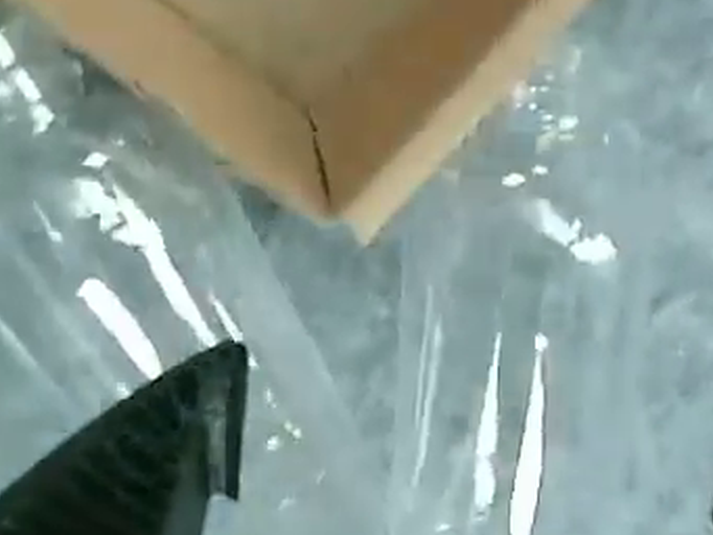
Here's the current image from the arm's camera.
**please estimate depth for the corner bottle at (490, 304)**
About 185 millimetres.

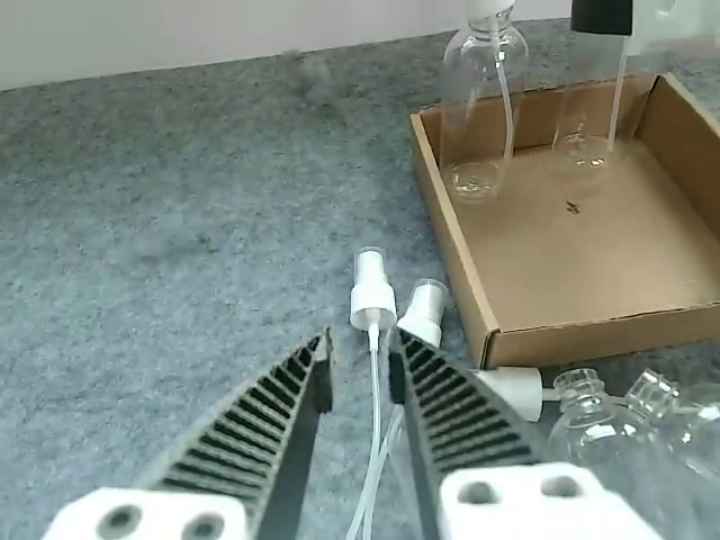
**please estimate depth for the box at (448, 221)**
About 241 millimetres.

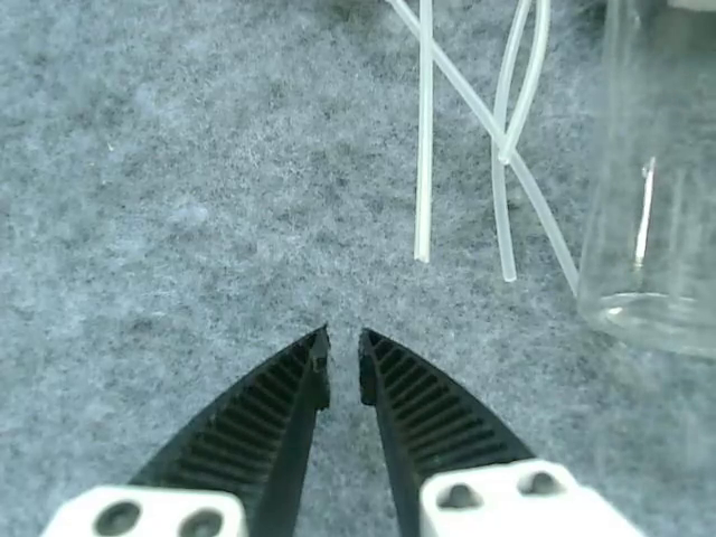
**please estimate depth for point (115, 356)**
About 138 millimetres.

